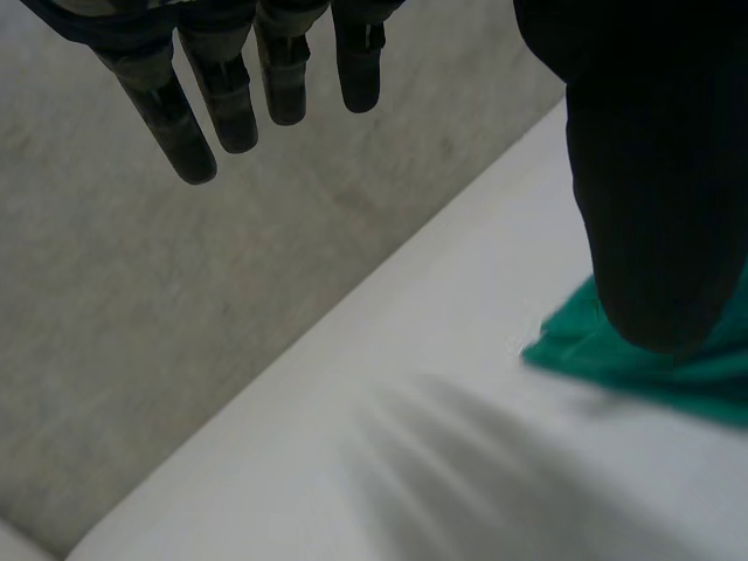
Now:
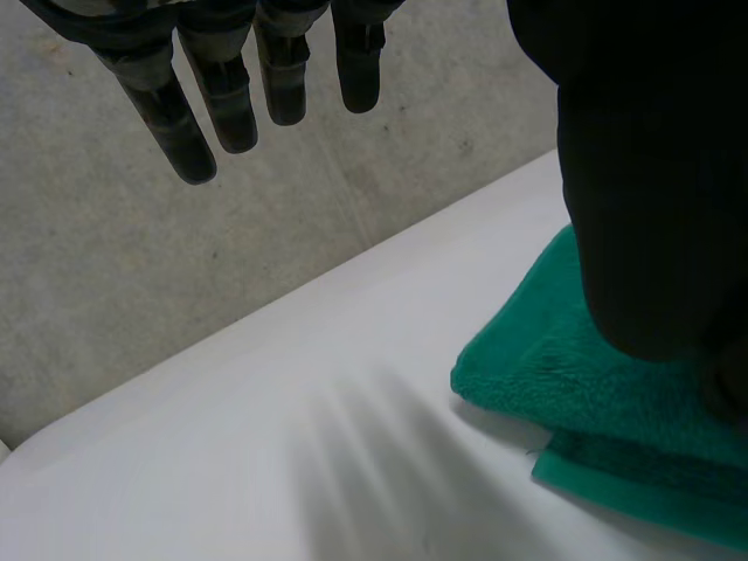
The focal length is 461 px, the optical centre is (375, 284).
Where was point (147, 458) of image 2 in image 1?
[213, 533]
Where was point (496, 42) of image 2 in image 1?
[450, 40]
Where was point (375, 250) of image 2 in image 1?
[384, 267]
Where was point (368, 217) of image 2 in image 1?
[369, 237]
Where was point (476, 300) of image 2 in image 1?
[512, 284]
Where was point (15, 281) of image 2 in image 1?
[30, 384]
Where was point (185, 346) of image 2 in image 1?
[216, 410]
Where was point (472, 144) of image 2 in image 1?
[452, 141]
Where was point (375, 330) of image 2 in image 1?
[415, 340]
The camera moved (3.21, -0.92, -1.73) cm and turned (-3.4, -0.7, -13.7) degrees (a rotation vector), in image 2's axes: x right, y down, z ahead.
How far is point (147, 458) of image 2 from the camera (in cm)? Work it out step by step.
Match in image 1: (213, 533)
Lens distortion: small
Without the rotation = (213, 533) rotated by (3.4, 0.7, 13.7) degrees = (174, 455)
Disparity in x = 174 - 147 = 27 px
Pixels from centre = 174 - 375 = -201 px
Depth = (focal length * move right - pixels from centre * move ahead) / disparity = (461 * 3.21 - (-201) * (-1.73)) / 27 = (1479.81 - 347.73) / 27 = 1132.08 / 27 = 41.9 cm
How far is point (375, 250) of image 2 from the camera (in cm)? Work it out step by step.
Match in image 1: (384, 267)
Lens distortion: small
Without the rotation = (384, 267) rotated by (3.4, 0.7, 13.7) degrees = (397, 243)
Disparity in x = 397 - 375 = 22 px
Pixels from centre = 397 - 375 = 22 px
Depth = (focal length * move right - pixels from centre * move ahead) / disparity = (461 * 3.21 - 22 * (-1.73)) / 22 = (1479.81 - (-38.06)) / 22 = 1517.87 / 22 = 69.0 cm
